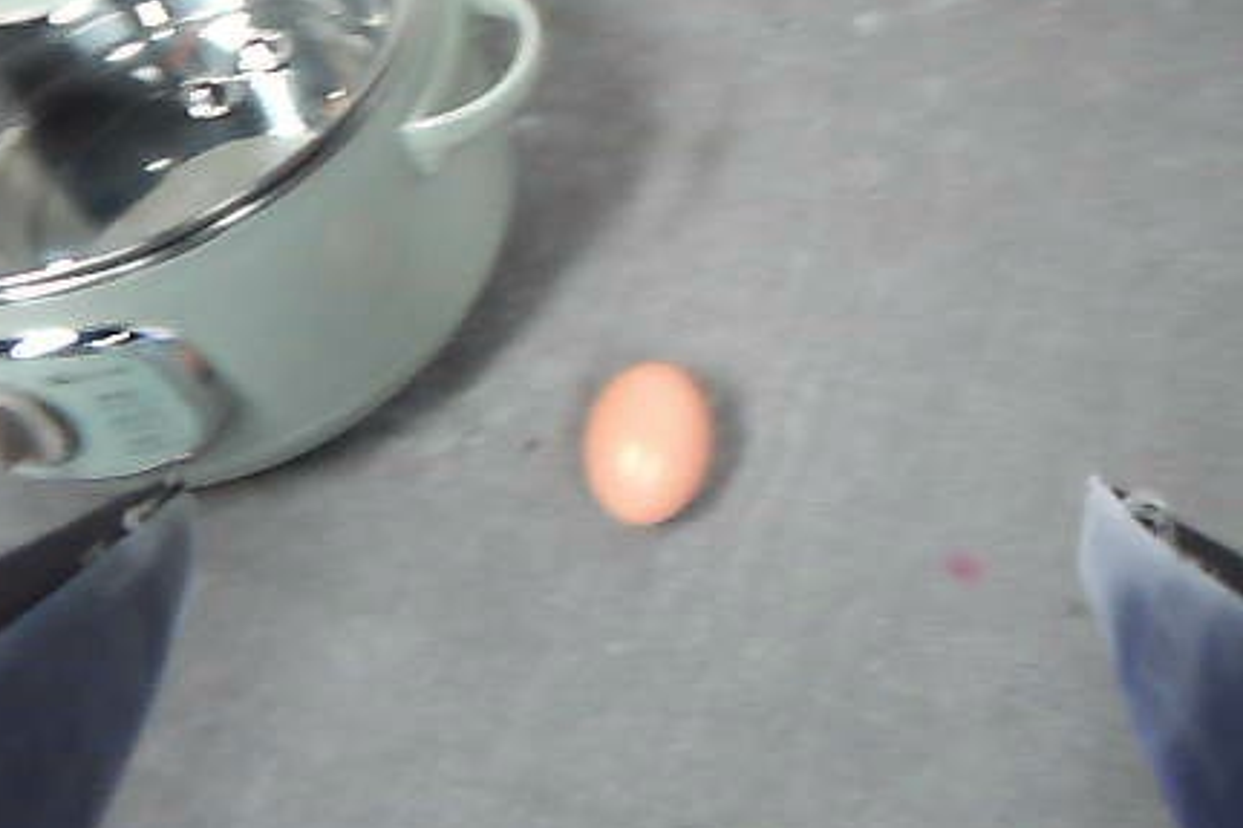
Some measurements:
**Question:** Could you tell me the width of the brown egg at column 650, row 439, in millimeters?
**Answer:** 44 mm

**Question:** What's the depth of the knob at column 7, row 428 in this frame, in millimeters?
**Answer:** 397 mm

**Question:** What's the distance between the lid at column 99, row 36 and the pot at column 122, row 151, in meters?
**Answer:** 0.048 m

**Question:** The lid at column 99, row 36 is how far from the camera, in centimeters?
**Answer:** 50.1 cm

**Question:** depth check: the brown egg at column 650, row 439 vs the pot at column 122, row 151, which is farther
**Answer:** the pot

